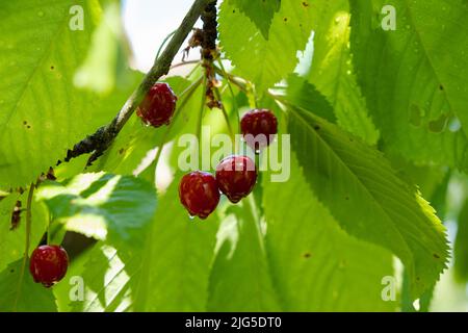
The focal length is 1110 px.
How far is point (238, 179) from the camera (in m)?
0.567
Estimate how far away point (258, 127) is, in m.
0.608
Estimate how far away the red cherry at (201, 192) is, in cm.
57.0
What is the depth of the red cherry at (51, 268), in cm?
55.3
